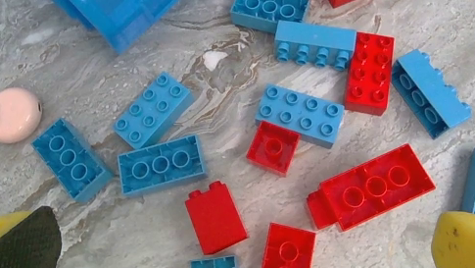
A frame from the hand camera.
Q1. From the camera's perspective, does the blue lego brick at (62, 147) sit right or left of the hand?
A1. Left.

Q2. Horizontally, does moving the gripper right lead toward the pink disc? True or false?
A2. False.

